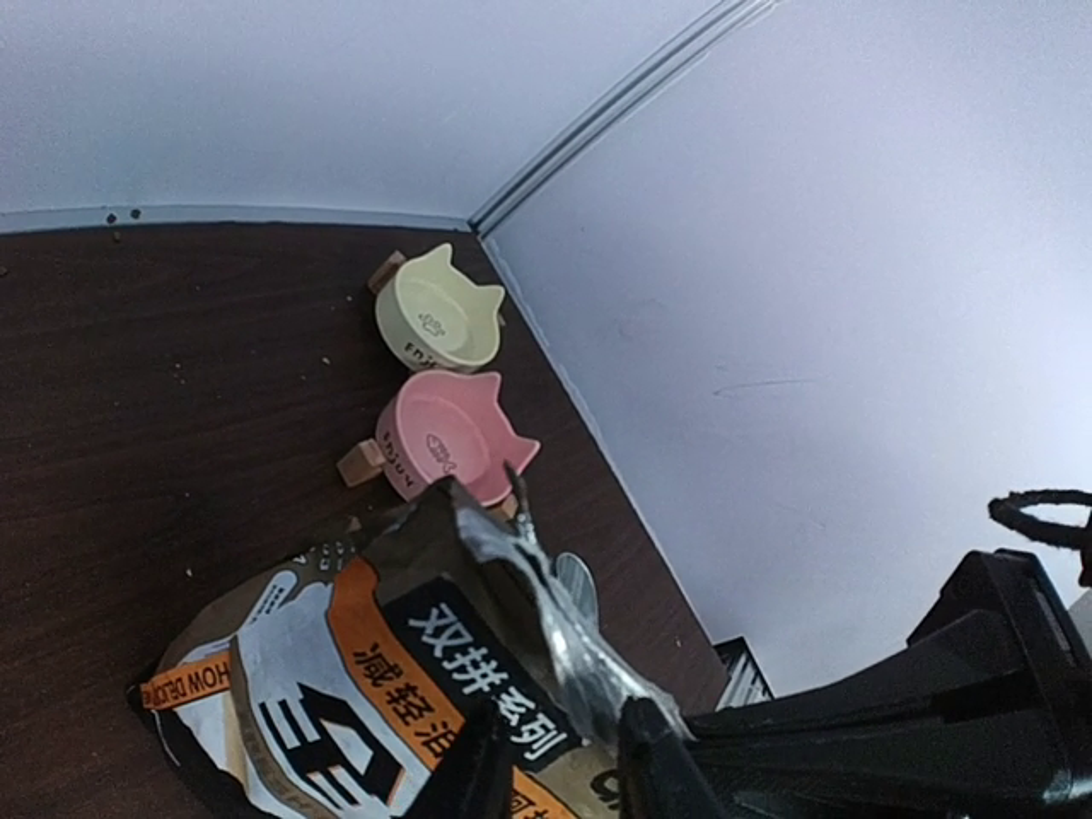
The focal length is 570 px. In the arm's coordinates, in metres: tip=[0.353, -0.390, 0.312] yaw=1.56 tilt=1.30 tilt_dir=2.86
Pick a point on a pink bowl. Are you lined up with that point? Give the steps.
Pink bowl: pixel (446, 425)
Going straight down, the gripper lands at: (355, 760)
Offset right in the image ≈ 0.106 m
Offset up in the image ≈ 0.324 m
Image right, in the arm's axes = (cos(yaw), sin(yaw)) = (cos(1.56), sin(1.56)) = (0.011, 1.000)
Image up, in the arm's axes = (-sin(yaw), cos(yaw)) = (-1.000, 0.011)
Move = offset right × image right + offset up × image up = 0.106 × (0.011, 1.000) + 0.324 × (-1.000, 0.011) = (-0.323, 0.110) m
New position = tip + move = (0.353, -0.390) + (-0.323, 0.110) = (0.030, -0.280) m
Length of the move = √((-0.323)² + 0.110²) = 0.341 m
Lined up (within 0.02 m)? 0.341 ≥ 0.02, so no
